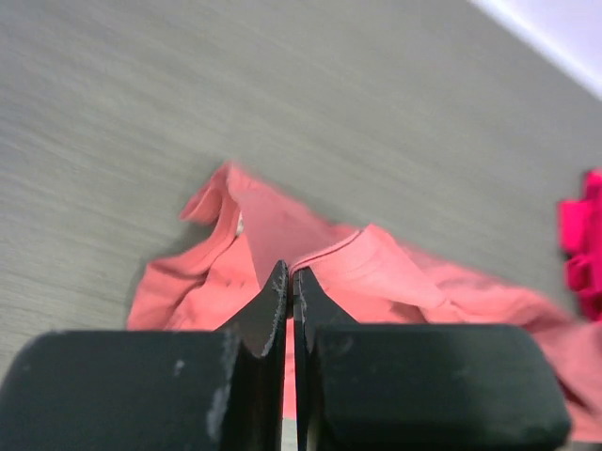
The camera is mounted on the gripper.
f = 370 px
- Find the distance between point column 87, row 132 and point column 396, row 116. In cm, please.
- 33.8 cm
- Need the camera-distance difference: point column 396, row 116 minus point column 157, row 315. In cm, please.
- 13.4 cm
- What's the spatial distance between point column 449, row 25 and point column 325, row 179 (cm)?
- 30.1 cm
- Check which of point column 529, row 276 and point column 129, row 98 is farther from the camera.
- point column 529, row 276
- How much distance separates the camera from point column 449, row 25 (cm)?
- 50.4 cm
